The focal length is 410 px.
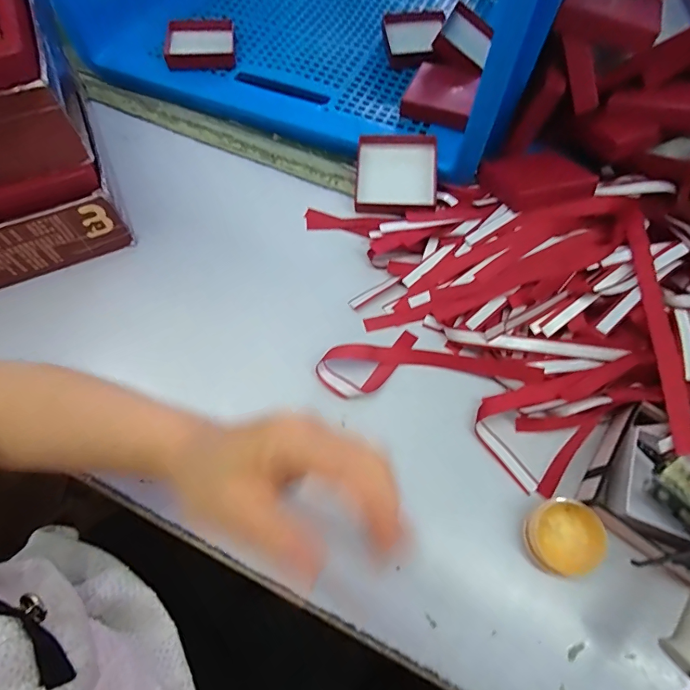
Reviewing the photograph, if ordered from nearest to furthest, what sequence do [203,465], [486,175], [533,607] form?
[203,465] < [533,607] < [486,175]

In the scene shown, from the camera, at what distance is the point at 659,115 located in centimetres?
42.9

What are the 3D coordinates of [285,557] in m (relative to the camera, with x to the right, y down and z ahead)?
(-0.046, 0.163, 0.317)

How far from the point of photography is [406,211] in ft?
1.52

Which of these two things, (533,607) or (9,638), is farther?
(533,607)

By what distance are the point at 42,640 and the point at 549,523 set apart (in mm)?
337

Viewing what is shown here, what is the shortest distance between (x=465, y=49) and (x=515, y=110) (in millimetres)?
179

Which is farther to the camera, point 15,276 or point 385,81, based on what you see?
point 385,81

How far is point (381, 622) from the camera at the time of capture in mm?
310

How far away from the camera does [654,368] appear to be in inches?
14.36

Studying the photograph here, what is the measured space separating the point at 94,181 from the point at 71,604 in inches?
13.89

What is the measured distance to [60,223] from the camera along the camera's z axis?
0.40 m

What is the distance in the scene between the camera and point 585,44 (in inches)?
15.36

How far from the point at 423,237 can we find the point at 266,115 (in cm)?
29.1

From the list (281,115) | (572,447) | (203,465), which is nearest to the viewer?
(203,465)

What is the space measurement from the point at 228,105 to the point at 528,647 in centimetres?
67.3

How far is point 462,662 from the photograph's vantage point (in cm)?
29.9

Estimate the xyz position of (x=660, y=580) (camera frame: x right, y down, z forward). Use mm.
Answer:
(239, 179, 315)

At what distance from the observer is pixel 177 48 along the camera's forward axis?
0.57m

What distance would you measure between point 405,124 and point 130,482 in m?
0.51

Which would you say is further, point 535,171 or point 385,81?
point 385,81

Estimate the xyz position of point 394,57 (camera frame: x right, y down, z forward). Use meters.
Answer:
(0.068, -0.399, 0.575)

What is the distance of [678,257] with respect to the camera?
0.38m
